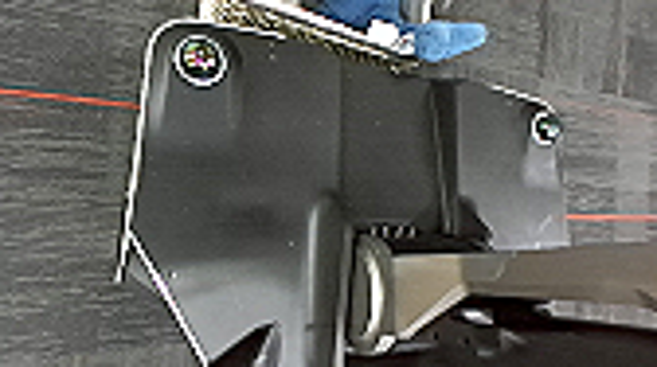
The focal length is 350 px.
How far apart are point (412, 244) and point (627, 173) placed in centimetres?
113.7

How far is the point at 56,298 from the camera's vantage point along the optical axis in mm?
568

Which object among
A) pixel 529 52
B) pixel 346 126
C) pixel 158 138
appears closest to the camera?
pixel 158 138

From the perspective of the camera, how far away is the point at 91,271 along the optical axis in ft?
1.92

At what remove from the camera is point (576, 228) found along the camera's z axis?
3.392 ft

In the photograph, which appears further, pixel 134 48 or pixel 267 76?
pixel 134 48

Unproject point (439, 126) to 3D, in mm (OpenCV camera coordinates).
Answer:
(181, -104, 547)

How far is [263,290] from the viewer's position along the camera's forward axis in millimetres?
386

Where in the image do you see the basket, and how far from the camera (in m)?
[291, 21], 0.552 m

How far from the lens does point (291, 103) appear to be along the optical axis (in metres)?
0.43

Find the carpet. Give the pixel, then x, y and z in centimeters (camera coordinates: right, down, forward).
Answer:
(60, 95), at (-42.8, -15.9, 56.6)

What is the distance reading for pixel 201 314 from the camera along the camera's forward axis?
1.185 ft

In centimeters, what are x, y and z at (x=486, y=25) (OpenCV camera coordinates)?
(42.0, -43.3, 89.7)

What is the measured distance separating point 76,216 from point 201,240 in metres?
0.35

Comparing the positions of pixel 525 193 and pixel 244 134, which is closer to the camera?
pixel 244 134

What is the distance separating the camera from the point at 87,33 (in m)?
0.58

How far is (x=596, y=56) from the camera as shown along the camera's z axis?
1.05 meters

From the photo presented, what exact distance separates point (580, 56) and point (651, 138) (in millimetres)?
418

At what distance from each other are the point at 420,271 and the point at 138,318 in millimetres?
522
